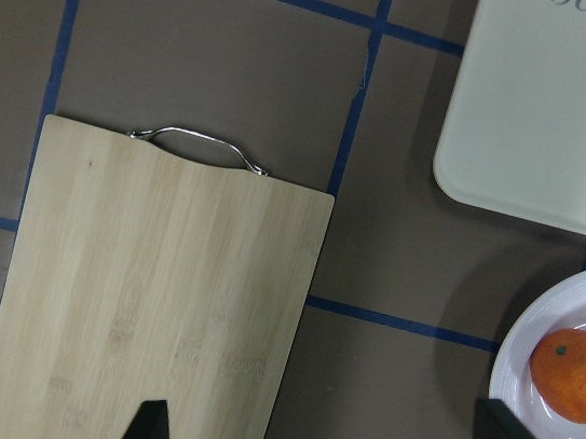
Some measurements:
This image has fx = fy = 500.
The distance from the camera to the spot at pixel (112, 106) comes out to 40.5cm.
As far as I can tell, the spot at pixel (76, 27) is 39.7cm from the camera.
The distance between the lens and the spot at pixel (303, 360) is 44.1cm.
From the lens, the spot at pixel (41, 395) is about 41.7cm away.
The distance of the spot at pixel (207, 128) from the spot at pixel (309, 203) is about 10.5cm.
